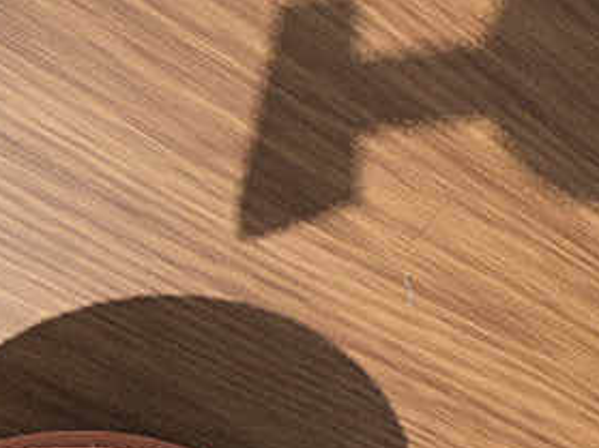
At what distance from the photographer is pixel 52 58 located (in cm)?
16.0

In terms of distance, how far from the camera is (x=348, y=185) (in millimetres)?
174

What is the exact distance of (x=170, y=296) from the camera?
0.576 feet

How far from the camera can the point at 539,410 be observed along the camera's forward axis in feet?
0.639

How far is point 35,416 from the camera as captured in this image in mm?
179
